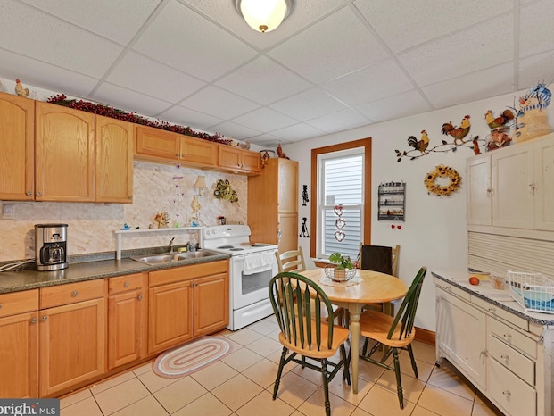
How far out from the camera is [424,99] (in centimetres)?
262

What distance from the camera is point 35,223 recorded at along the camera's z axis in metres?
2.35

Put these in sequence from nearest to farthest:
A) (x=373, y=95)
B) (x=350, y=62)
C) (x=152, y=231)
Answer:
(x=350, y=62) < (x=373, y=95) < (x=152, y=231)

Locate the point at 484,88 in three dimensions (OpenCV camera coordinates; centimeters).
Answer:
(188, -108, 237)

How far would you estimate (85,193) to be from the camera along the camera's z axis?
7.69 feet

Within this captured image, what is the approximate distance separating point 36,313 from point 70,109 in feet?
5.44

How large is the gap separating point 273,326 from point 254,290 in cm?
49

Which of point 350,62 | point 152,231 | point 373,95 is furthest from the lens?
point 152,231

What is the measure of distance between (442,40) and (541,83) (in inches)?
49.0

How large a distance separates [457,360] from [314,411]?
126 centimetres

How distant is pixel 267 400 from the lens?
200 cm

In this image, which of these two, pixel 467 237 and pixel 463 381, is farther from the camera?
pixel 467 237

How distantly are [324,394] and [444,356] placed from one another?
122 cm

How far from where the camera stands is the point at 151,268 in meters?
2.46

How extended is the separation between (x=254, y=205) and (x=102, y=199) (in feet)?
7.08

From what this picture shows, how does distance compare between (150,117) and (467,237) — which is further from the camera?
(150,117)

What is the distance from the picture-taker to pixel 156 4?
141 centimetres

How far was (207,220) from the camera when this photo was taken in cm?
373

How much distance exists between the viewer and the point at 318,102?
267cm

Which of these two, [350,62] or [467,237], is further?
[467,237]

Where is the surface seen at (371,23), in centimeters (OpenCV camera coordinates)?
(56, -109, 155)

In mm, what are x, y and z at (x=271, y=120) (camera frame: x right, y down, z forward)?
(-66, -1077, 3224)

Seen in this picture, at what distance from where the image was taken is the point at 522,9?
1432 millimetres
